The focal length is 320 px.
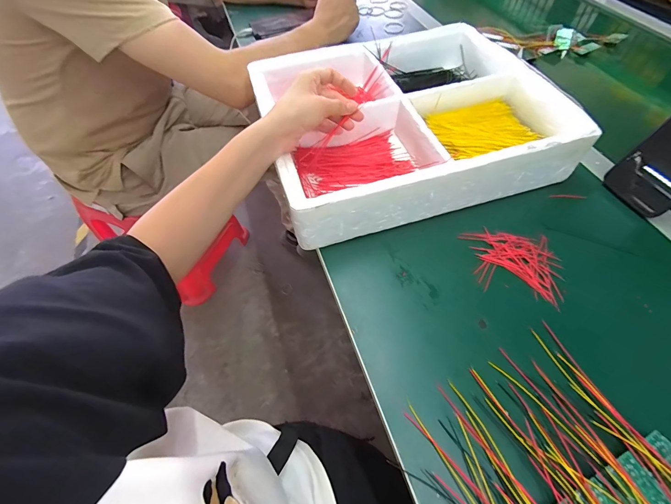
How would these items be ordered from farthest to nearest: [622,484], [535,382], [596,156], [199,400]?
1. [199,400]
2. [596,156]
3. [535,382]
4. [622,484]

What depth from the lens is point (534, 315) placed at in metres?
0.336

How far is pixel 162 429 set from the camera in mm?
252

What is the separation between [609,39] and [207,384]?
52.42 inches

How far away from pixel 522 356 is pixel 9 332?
381mm

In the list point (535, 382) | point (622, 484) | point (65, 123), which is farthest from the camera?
point (65, 123)

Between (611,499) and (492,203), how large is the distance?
308 millimetres

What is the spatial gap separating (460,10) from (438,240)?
131.6 cm

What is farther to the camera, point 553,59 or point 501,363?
point 553,59

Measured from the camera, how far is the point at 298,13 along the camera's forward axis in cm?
77.8

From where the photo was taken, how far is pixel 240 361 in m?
1.053

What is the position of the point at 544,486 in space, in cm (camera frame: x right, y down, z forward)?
(16.2, 18.2, 25.0)

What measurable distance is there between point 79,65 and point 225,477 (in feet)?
2.203

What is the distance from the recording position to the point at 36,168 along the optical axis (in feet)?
5.323

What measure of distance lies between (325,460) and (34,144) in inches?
30.89

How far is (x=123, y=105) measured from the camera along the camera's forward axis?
638 mm

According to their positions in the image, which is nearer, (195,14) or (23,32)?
(23,32)

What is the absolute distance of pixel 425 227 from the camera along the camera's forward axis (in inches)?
15.94

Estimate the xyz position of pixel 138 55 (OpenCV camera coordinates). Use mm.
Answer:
(-299, -297, 489)

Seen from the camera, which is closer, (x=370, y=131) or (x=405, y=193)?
(x=405, y=193)

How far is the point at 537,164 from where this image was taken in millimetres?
388

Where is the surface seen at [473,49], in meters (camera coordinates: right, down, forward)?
(0.226, -0.330, 0.528)

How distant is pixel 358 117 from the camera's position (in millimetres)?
400
